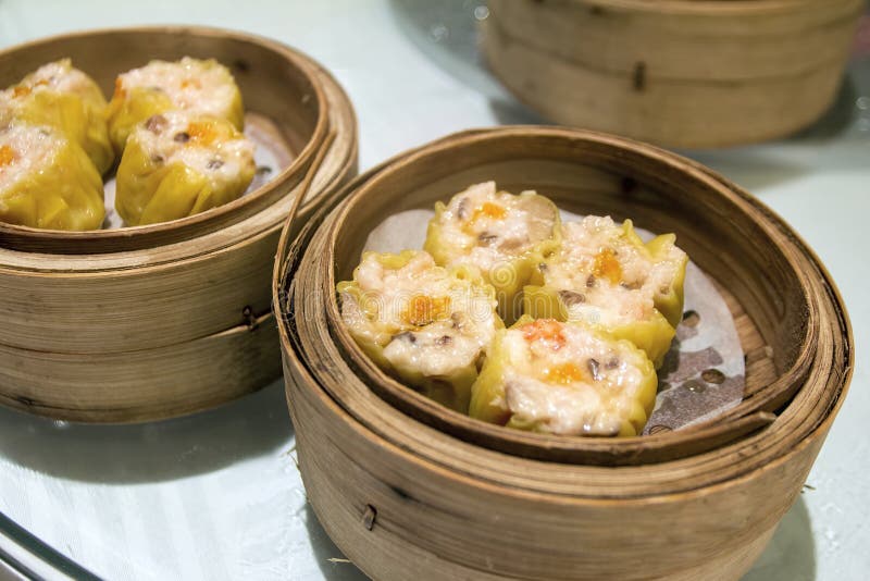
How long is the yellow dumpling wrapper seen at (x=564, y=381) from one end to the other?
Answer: about 43 mm
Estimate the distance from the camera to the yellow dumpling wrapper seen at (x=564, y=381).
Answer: about 271 mm
